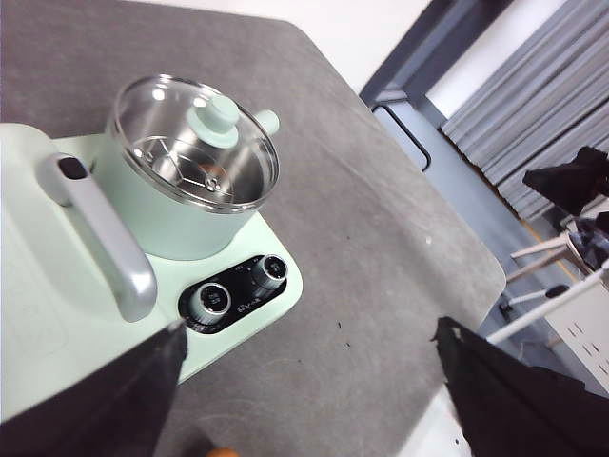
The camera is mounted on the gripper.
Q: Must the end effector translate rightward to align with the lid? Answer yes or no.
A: no
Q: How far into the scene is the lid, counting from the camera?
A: 385 millimetres
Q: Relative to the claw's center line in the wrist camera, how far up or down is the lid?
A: up: 8 millimetres
